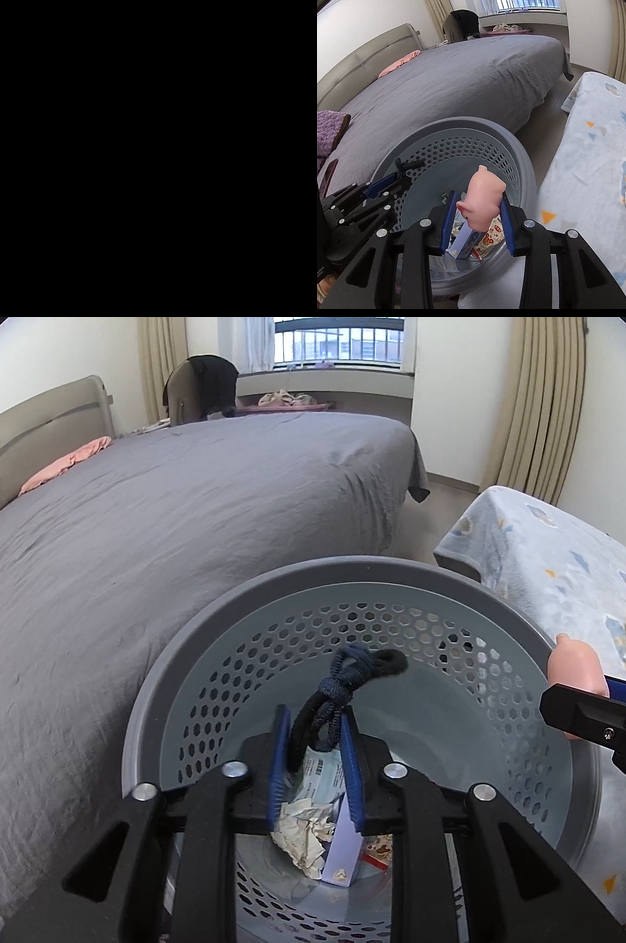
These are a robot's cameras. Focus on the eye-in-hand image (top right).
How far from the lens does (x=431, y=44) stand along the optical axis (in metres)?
1.97

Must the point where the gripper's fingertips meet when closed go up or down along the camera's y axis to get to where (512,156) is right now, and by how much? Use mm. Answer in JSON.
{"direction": "up", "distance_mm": 41}

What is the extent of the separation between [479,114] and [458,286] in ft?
1.23

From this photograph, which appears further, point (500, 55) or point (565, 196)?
point (500, 55)

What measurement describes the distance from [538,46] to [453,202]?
30.51 inches

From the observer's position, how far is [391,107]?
376 mm

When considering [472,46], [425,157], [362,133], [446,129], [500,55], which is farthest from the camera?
[472,46]

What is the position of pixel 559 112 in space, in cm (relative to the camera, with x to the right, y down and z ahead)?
(58.5, -28.8, 82.1)

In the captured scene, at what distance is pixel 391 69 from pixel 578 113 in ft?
6.51

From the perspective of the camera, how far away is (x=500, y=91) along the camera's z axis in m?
0.41

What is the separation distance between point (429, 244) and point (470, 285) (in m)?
0.08

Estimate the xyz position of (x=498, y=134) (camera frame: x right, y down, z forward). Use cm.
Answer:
(3.7, -2.7, 19.4)

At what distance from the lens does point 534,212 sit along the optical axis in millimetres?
125

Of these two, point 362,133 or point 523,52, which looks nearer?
point 362,133

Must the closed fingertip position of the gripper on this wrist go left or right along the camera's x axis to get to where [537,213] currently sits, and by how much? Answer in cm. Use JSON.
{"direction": "right", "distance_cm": 6.2}

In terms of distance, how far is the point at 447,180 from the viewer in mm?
350

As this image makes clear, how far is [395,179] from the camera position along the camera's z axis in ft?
0.60

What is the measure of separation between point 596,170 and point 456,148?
0.25 meters

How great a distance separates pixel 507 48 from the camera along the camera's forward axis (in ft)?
1.66

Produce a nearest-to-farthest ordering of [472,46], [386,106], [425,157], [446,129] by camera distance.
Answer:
[446,129], [425,157], [386,106], [472,46]

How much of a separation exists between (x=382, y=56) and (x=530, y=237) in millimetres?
2345

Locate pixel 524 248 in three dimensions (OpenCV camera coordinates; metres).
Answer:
(0.026, 0.046, 0.058)

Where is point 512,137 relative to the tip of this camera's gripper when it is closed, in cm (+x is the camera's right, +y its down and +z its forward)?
(4.5, -6.5, 5.2)

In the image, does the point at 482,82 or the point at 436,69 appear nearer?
the point at 482,82

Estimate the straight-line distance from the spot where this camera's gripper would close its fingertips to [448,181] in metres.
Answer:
0.24

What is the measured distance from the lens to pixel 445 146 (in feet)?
0.95

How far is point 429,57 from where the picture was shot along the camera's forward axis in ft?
3.00
